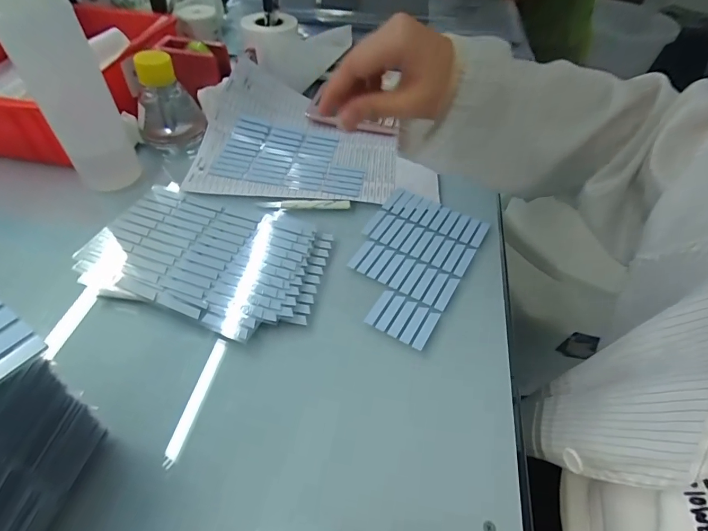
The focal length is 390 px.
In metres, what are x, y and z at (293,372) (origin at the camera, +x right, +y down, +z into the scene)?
(-0.049, 0.088, 0.324)

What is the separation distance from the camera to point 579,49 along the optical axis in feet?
3.54

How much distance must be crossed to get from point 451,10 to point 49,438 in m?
0.75

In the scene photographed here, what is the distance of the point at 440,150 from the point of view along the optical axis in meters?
0.33

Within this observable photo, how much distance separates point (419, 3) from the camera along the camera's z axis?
75.6 centimetres

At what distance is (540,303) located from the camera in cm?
77.1

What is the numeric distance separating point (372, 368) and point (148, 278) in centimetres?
21.4

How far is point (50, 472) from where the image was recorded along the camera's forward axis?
229 mm

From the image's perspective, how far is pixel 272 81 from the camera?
546 mm

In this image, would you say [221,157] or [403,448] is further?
[221,157]

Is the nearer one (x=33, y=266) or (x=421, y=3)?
(x=33, y=266)

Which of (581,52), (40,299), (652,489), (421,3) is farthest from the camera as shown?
(581,52)

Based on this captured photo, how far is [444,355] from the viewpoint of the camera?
323 millimetres

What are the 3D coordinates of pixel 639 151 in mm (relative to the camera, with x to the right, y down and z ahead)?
(252, -101, 349)

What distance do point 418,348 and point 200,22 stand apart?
611 millimetres

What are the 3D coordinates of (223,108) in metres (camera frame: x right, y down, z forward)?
(-0.168, -0.202, 0.509)

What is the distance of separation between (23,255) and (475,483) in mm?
486

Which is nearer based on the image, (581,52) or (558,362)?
(558,362)

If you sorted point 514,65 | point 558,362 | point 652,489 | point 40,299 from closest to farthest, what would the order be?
point 652,489 → point 514,65 → point 40,299 → point 558,362

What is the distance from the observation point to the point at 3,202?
418mm

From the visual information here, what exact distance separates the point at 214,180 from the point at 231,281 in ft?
0.54

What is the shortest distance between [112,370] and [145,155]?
307mm

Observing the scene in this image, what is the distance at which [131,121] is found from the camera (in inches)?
19.24
